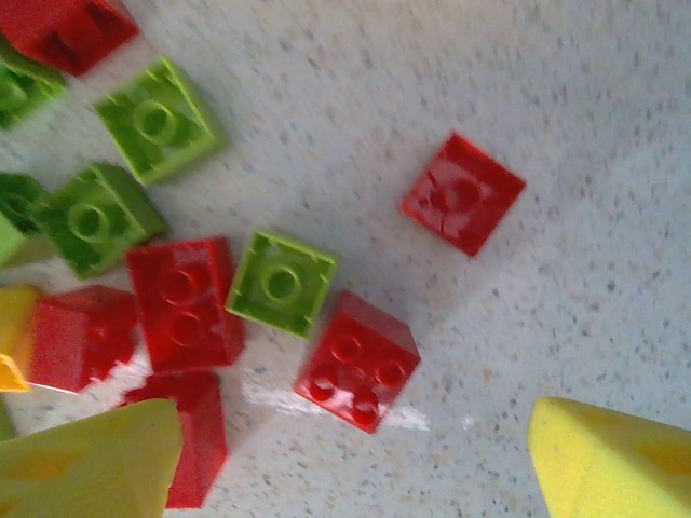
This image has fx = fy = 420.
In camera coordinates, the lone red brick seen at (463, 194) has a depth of 14.5 centimeters.
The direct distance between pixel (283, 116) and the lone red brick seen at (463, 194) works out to 7.6 centimeters.
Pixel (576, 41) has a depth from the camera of 15.8 centimeters.
